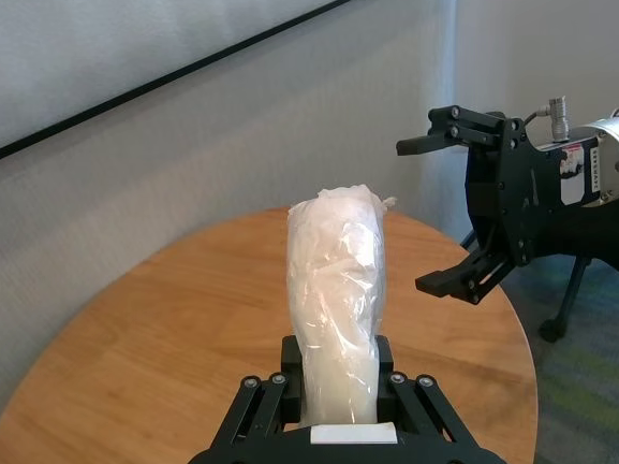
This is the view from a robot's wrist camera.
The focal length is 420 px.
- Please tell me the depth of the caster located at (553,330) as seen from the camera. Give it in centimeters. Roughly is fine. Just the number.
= 122
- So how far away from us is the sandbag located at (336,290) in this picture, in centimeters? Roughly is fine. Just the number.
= 16
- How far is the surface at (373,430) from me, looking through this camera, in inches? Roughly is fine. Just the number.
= 4
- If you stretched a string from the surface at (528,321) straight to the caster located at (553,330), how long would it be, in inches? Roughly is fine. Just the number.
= 4
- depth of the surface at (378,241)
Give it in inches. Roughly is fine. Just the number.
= 7
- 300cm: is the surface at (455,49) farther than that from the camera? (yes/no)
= no
